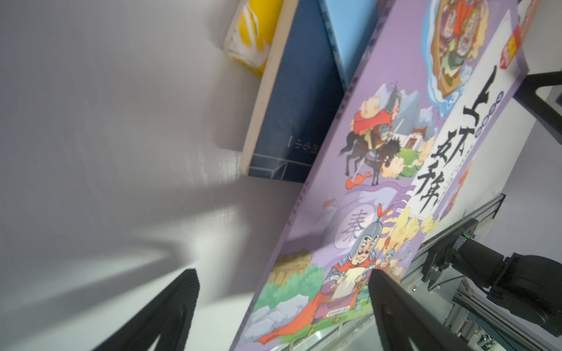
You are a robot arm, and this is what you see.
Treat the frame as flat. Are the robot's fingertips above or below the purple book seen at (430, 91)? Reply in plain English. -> The robot's fingertips appear below the purple book seen at (430, 91) in the frame.
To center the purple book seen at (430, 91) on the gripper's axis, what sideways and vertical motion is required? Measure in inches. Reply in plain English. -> Aligning the claw with the purple book seen at (430, 91) in the gripper's frame takes 3.1 in to the right and 3.0 in up.
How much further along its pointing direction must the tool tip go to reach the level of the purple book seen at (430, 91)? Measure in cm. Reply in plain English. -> Projected onto the approach axis, the distance from the fingertips to the purple book seen at (430, 91) comes to 4.9 cm.
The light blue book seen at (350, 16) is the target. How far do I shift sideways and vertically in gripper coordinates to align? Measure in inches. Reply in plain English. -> Aligning the claw with the light blue book seen at (350, 16) in the end effector's frame takes 1.0 in to the right and 4.0 in up.
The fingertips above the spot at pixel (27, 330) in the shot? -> Yes.
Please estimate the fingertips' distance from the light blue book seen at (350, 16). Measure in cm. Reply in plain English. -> The separation between the fingertips and the light blue book seen at (350, 16) measures 11.0 cm.
